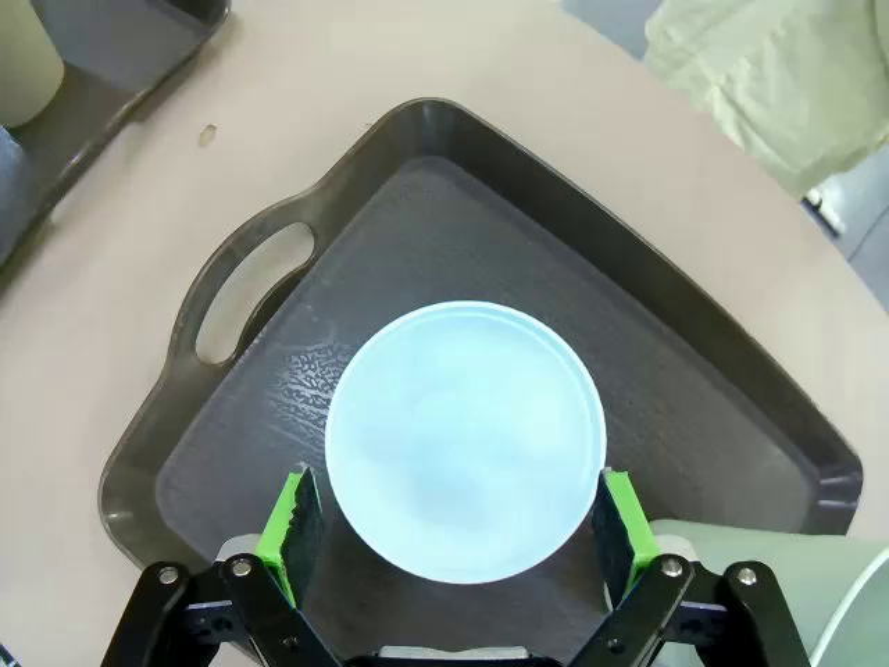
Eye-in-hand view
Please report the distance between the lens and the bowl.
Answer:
19.4 centimetres
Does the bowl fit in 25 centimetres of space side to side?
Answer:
Yes
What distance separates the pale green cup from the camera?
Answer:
11.6 centimetres
